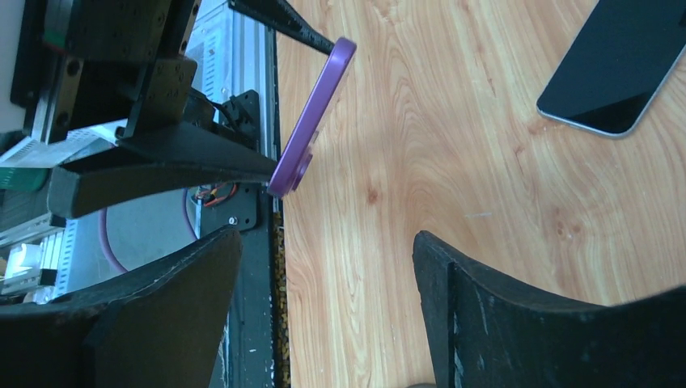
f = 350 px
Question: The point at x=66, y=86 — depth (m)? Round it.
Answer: I'd estimate 0.12 meters.

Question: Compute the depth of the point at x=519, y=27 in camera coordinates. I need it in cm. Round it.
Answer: I'd say 33 centimeters.

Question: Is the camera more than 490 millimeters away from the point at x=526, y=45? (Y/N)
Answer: N

